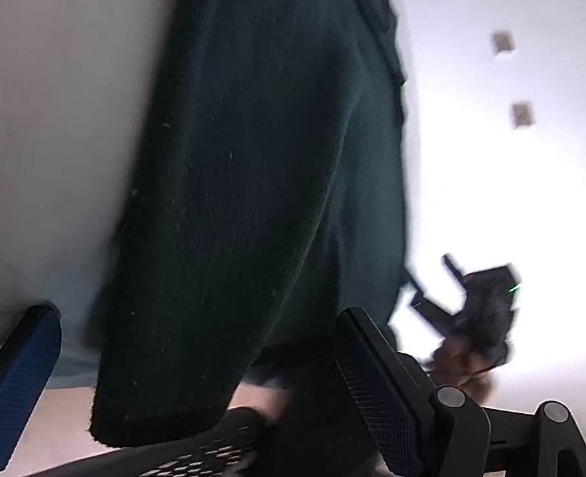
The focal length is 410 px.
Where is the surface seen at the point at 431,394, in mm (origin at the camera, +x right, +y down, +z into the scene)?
(32, 34, 83)

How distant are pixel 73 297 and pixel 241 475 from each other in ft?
1.275

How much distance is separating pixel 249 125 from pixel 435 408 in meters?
0.129

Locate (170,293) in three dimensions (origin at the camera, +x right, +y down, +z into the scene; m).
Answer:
(-0.041, 0.019, 0.135)

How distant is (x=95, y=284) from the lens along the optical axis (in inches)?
4.71

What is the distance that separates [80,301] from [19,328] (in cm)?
2.8

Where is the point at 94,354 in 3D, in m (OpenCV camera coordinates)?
(-0.066, 0.042, 0.125)

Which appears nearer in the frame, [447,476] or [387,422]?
[447,476]

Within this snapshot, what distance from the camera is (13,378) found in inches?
2.84

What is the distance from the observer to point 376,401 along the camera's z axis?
9.4cm

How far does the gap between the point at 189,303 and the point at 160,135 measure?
0.197 feet

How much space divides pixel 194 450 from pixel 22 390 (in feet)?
1.124

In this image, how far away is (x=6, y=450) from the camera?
63mm

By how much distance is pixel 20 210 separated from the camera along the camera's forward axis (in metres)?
0.089

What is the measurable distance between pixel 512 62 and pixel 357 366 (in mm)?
1926

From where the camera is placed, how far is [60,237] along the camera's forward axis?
4.07 inches

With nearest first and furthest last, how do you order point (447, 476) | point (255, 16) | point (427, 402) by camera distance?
point (447, 476) < point (427, 402) < point (255, 16)

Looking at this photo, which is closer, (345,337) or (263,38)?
(345,337)

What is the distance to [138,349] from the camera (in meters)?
0.125

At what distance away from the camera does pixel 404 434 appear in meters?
0.078

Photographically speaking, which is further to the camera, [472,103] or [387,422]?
[472,103]

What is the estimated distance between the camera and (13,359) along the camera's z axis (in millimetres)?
75

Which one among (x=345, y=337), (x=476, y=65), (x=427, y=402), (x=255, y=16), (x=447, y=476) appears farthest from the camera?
(x=476, y=65)
